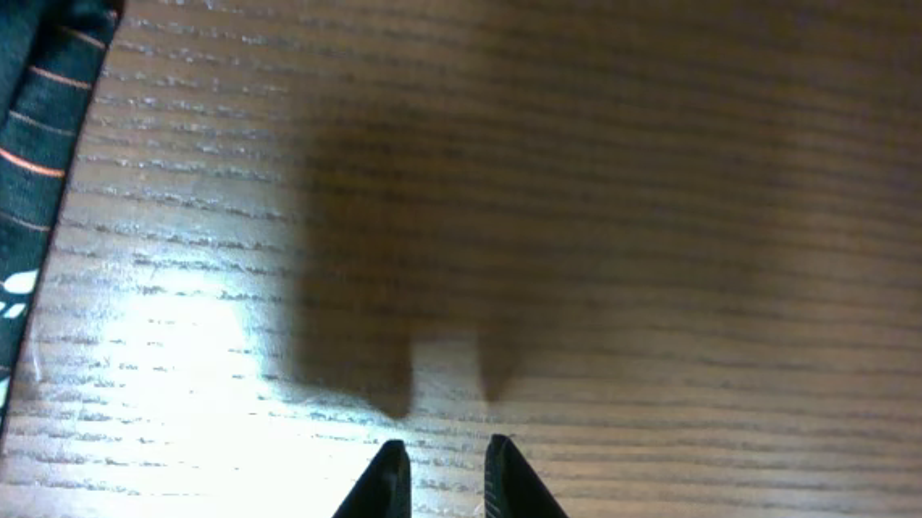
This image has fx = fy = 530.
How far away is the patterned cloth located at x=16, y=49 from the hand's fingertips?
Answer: Close to 9.8 cm.
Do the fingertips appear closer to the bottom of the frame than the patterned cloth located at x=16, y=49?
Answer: Yes.
